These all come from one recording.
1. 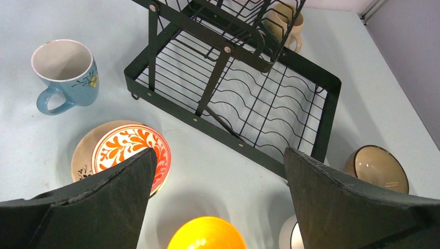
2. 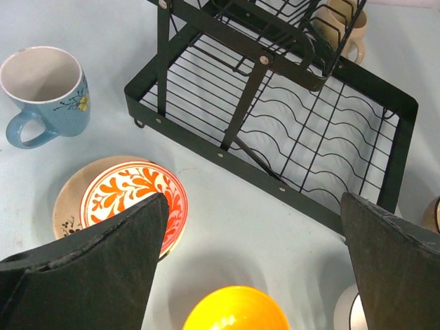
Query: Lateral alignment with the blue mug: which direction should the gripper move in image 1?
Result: left
